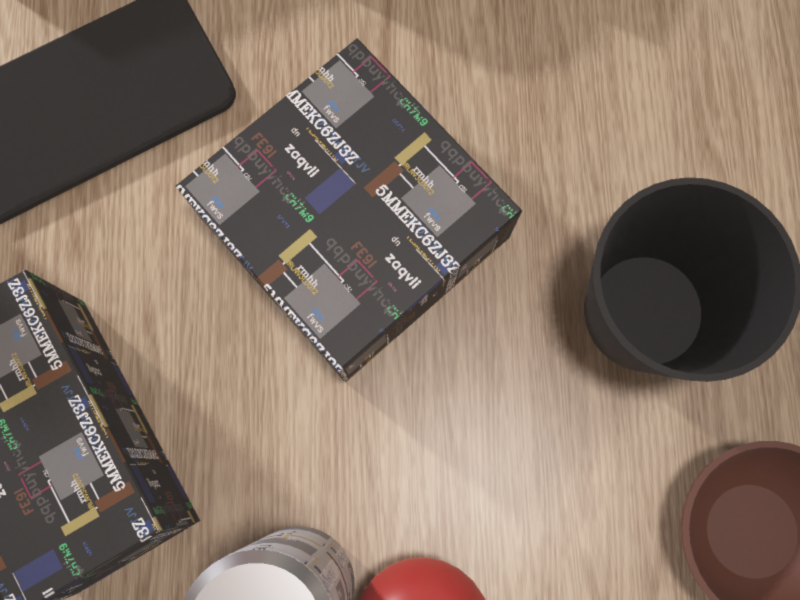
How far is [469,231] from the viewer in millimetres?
395

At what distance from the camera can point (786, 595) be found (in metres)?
0.402

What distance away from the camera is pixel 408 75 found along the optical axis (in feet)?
1.520

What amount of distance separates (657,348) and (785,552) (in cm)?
11.2

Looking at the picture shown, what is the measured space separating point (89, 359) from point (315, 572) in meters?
0.159

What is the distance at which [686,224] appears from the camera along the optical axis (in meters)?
0.402

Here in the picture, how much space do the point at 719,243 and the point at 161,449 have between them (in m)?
0.283

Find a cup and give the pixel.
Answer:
[692, 282]

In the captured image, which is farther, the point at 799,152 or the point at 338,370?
the point at 799,152

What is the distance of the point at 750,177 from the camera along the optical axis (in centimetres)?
45.3

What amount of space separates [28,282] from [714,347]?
308 mm

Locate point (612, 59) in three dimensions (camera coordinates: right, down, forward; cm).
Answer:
(11.4, -12.9, 46.6)

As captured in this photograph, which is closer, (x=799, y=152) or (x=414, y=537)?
(x=414, y=537)

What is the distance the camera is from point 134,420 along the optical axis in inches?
15.86

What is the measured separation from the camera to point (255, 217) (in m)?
0.396

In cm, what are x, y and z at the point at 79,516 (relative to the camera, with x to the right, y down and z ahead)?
(-12.9, 8.7, 34.8)

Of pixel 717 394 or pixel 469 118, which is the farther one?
pixel 469 118

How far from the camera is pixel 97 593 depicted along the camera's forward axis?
0.411 meters
